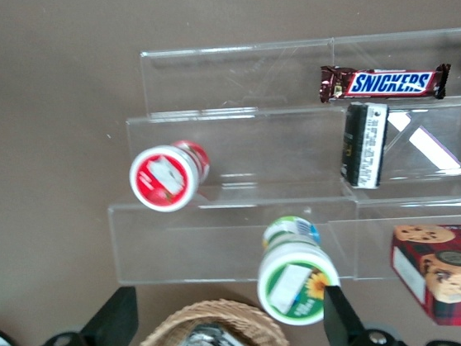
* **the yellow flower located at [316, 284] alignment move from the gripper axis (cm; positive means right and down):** +5.3, +2.4
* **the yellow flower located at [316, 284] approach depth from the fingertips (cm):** 5.5
